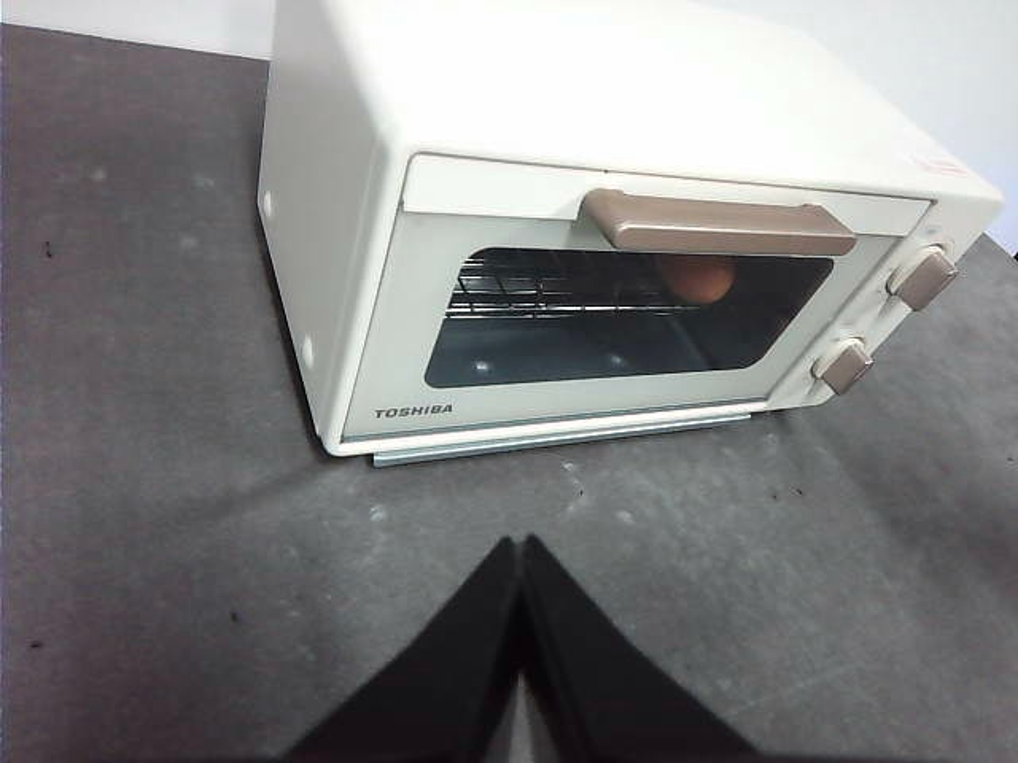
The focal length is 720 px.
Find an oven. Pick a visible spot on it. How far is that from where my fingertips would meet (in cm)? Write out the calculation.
Where the fingertips would meet: pixel (526, 555), depth ~ 12.3 cm
Oven: pixel (622, 239), depth ~ 27.5 cm
Ahead = object depth - fingertip depth = 27.5 - 12.3 = 15.2 cm
Right of the fingertips ~ 3.8 cm
Down from the fingertips ~ -8.4 cm
Total distance = sqrt(ahead**2 + right**2 + down**2) = sqrt(15.2**2 + 3.8**2 + (-8.4)**2) = 17.8 cm
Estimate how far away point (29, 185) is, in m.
0.456
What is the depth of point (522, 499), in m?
0.412
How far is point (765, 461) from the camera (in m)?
0.505
